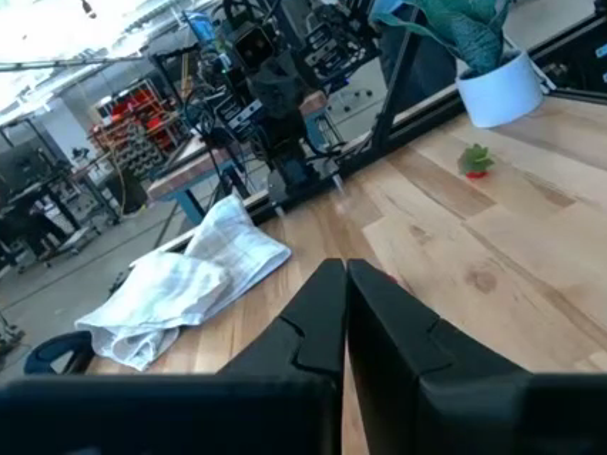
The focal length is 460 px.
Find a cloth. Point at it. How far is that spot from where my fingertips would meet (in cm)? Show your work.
Where the fingertips would meet: pixel (353, 283), depth ≈ 11.0 cm
Cloth: pixel (178, 290), depth ≈ 61.1 cm
Forward = object depth − fingertip depth = 61.1 − 11.0 = 50.1 cm
Right of the fingertips ≈ -18.4 cm
Down from the fingertips ≈ 9.6 cm
Total distance = √(forward² + right² + down²) = √(50.1² + (-18.4)² + 9.6²) = 54.2 cm
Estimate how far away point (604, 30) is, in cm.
73.7
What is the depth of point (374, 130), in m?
0.77
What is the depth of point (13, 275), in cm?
546.4
